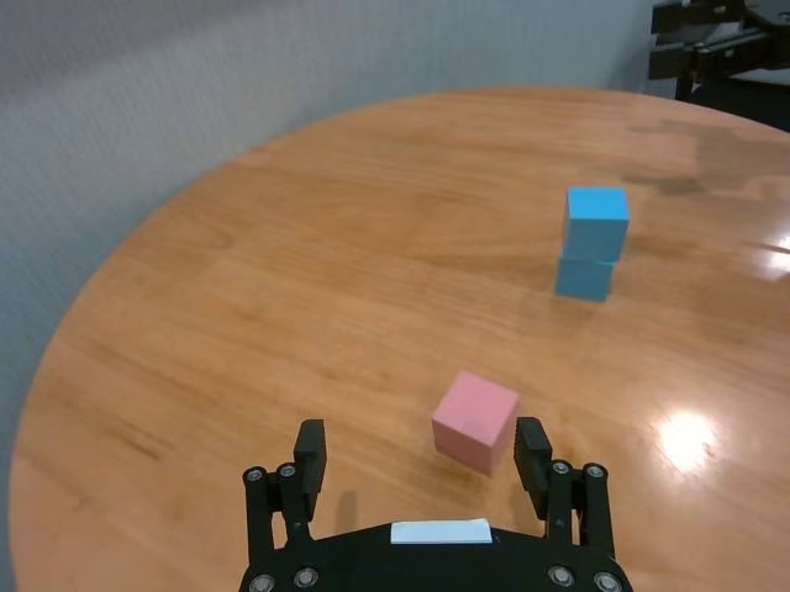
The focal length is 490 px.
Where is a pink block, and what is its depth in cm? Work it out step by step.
Pixel: (475, 413)
Opposite edges: (457, 458), (495, 383)
Span in pixels = √((495 - 457)² + (458 - 383)²) = 84 px
Physical span ≈ 3.9 cm
Depth = focal length · physical span / span in pixels = 490 · 3.9 / 84 = 22.8 cm
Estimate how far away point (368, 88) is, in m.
0.592
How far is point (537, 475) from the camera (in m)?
0.146
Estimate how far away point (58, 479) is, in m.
0.254
